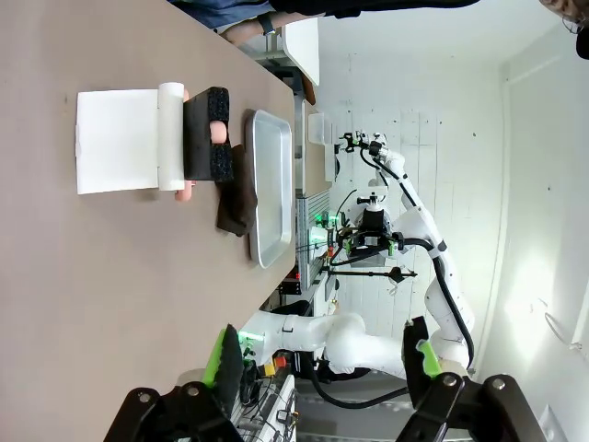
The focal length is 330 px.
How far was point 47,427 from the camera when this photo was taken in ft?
0.704

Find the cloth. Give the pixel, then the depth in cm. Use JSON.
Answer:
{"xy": [235, 198], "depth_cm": 58.7}

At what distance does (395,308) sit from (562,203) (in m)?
2.387

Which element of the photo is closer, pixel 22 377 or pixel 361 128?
pixel 22 377

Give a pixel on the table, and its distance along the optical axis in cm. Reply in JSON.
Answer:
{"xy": [92, 295], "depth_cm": 30.3}

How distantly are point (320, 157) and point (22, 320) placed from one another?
250.1 cm

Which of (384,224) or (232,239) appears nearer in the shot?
(232,239)

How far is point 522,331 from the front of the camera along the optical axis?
2.615 meters

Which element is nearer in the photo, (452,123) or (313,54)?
(313,54)

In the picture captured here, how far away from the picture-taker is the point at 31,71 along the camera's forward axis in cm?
20.4

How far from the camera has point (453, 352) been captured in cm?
82.1

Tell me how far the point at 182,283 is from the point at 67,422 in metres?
0.270

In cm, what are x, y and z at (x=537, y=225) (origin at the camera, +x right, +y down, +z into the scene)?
(225.0, -0.8, 251.4)

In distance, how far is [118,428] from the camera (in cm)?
7.3

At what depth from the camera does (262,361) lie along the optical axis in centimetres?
102.7

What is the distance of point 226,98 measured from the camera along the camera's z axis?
271 mm

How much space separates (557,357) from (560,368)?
118 millimetres

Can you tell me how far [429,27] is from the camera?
271.4 cm

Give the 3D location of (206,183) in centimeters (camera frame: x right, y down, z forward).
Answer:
(-14.6, -7.0, 54.2)
